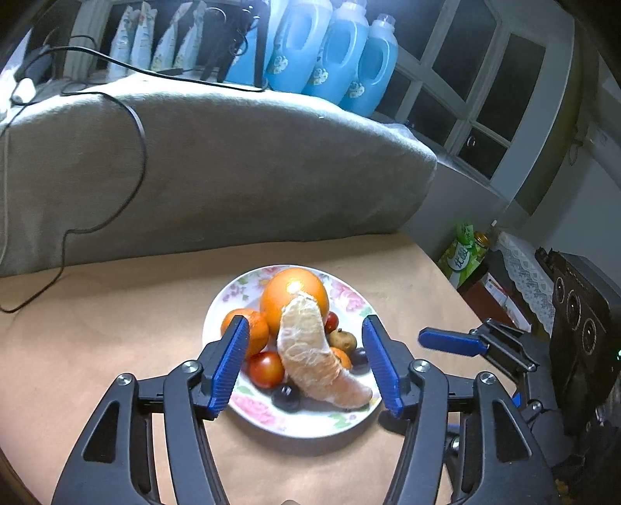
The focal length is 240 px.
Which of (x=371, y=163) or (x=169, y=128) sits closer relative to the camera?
(x=169, y=128)

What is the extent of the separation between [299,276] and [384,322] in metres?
0.147

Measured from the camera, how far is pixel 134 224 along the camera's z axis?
0.679 feet

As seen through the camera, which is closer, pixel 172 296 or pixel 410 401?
pixel 410 401

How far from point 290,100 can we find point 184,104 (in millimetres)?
107

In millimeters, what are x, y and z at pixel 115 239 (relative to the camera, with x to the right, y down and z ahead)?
(-212, -21, 204)

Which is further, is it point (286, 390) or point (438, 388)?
point (286, 390)

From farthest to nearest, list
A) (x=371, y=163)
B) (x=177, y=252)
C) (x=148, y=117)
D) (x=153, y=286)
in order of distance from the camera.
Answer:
(x=371, y=163)
(x=177, y=252)
(x=153, y=286)
(x=148, y=117)

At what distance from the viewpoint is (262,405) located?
15.9cm

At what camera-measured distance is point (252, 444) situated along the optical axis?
0.147 m

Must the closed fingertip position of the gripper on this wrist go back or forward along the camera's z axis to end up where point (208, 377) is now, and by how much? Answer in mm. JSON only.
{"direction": "back", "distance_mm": 59}

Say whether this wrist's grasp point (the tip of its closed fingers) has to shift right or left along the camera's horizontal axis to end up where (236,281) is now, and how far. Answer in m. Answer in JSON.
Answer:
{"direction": "left", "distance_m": 0.069}

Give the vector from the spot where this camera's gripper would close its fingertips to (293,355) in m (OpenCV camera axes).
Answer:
(-0.009, 0.035, 0.031)

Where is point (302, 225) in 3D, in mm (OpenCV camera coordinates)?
(-6, -45, 334)

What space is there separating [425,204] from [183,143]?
0.455m

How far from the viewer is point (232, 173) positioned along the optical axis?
22.7cm

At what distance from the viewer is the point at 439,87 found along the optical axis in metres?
1.035

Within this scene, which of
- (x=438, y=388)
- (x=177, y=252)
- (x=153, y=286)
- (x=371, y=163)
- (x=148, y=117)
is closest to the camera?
(x=438, y=388)

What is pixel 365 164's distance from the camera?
0.295m

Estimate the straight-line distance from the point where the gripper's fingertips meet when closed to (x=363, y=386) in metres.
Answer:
0.093

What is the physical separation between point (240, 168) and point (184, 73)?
0.207 meters

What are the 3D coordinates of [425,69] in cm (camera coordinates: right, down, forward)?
(67.5, -106.7, 90.9)

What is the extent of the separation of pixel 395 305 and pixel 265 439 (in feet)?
0.785

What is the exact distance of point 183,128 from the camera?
168 millimetres

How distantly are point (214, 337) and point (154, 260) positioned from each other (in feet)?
0.439

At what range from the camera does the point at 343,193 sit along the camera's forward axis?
0.318 metres

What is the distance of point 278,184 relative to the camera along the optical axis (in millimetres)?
264
